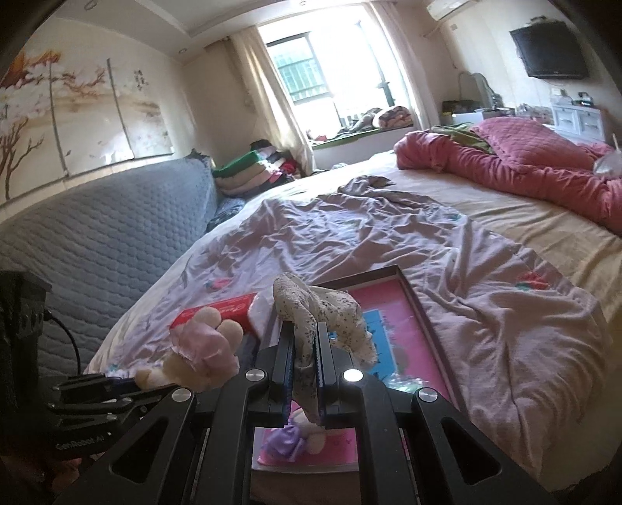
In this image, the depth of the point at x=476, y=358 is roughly 0.21 metres.
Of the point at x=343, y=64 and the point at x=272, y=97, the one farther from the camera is the point at x=343, y=64.
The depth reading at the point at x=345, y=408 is 0.07 metres.
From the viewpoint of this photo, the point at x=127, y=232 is 0.82 metres away.
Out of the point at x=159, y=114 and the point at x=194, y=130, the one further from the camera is the point at x=194, y=130.
